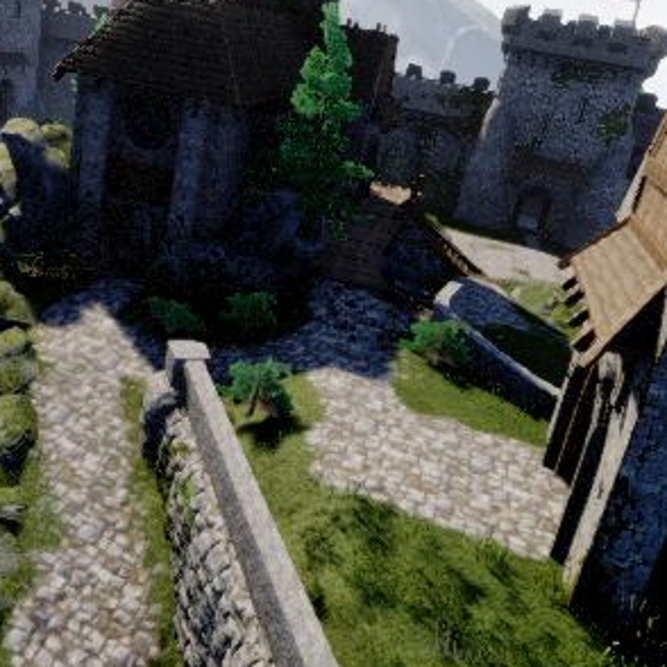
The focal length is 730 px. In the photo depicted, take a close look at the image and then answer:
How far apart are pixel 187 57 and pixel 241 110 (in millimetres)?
2746

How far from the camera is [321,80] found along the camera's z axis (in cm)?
2532

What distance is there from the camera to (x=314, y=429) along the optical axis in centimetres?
1775

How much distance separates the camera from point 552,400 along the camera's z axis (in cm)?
2073

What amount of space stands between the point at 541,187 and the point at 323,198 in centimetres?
3649

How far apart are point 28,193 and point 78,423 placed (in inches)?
420

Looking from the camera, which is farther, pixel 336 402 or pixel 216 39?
pixel 216 39

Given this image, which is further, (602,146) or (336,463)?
(602,146)

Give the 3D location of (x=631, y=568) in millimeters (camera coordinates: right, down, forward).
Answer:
(4877, 3780, 13315)

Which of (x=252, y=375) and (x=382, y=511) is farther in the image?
(x=252, y=375)

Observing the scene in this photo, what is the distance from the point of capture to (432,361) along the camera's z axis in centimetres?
2247

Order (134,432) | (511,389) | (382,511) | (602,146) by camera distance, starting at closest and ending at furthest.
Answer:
1. (382,511)
2. (134,432)
3. (511,389)
4. (602,146)

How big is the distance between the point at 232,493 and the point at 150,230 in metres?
19.7

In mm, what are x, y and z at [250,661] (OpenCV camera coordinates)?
(-1471, 5381, 12907)

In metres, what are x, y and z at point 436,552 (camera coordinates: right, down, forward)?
(1.84, 3.98, 14.56)

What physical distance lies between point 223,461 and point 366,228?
70.0 feet

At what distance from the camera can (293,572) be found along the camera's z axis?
13.2 m

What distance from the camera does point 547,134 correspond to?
57.6 m

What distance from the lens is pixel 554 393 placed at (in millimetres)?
20712

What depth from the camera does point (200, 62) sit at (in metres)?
24.0

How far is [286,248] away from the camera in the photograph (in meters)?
25.6

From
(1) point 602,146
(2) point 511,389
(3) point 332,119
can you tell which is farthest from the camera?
(1) point 602,146

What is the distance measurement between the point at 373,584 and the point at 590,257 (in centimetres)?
835
